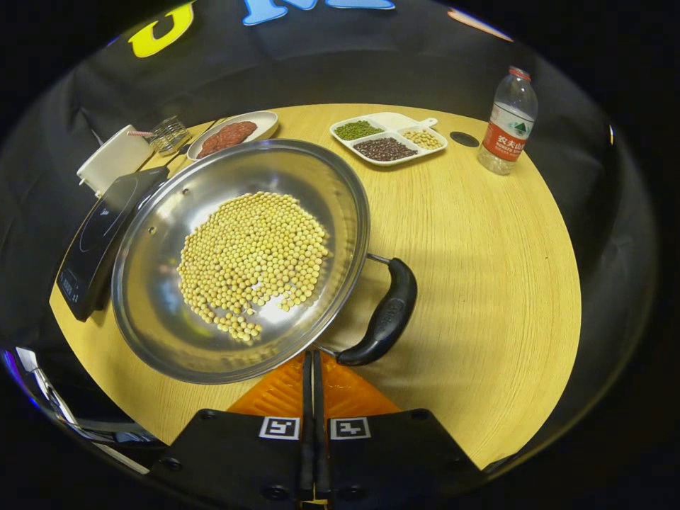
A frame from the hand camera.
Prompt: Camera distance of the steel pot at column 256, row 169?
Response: Somewhere near 241 mm.

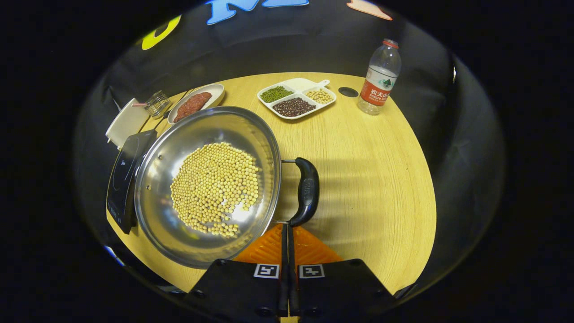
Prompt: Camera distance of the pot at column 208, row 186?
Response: Somewhere near 207 mm.

